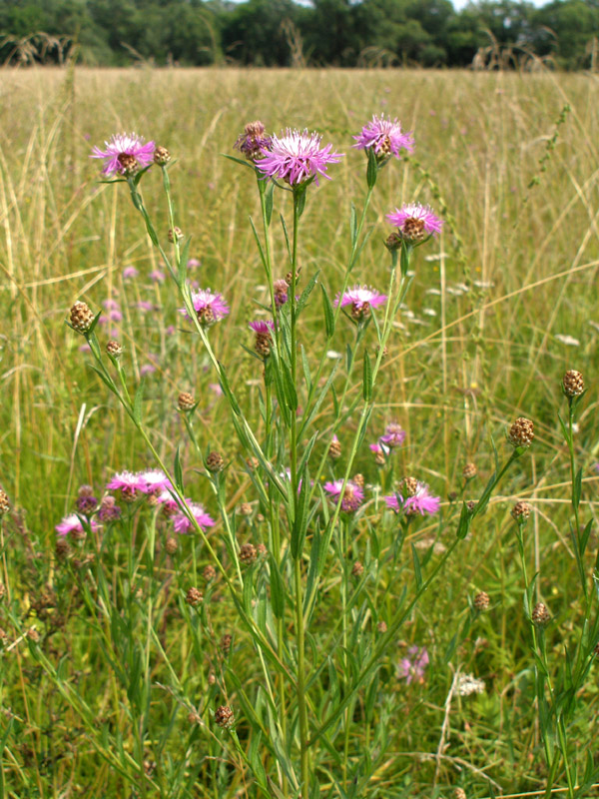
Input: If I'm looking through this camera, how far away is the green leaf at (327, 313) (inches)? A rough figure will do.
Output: 17 in
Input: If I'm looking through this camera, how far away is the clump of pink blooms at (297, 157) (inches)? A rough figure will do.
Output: 17 in
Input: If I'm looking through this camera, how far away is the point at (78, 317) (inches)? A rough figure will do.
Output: 17 in
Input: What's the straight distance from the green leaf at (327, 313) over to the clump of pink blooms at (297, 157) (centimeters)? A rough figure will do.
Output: 7 cm
